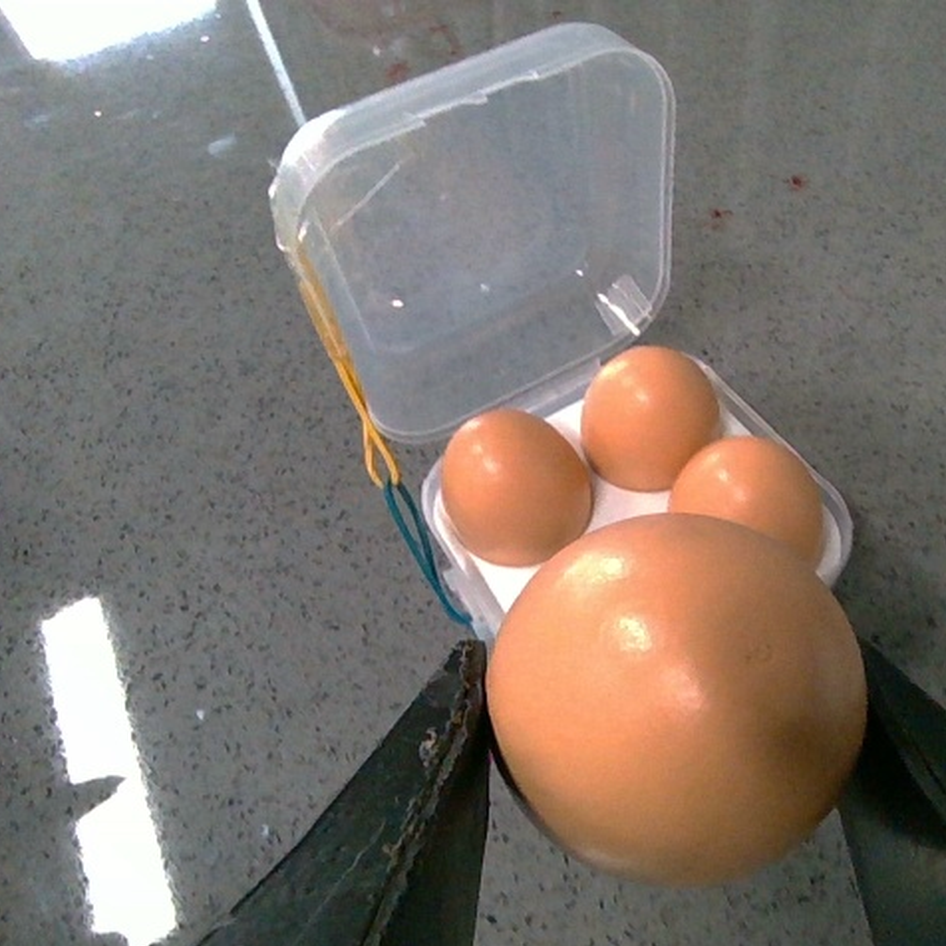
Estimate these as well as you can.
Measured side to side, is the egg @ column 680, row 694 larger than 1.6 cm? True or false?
True
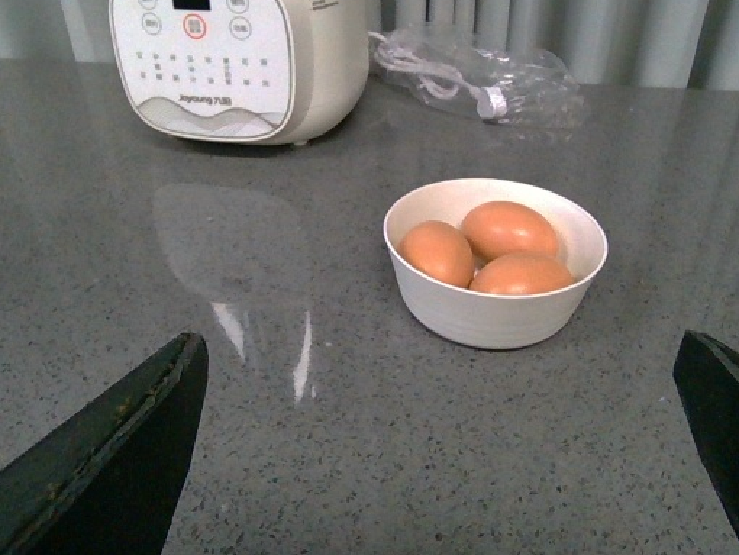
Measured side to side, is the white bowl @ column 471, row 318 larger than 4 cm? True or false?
True
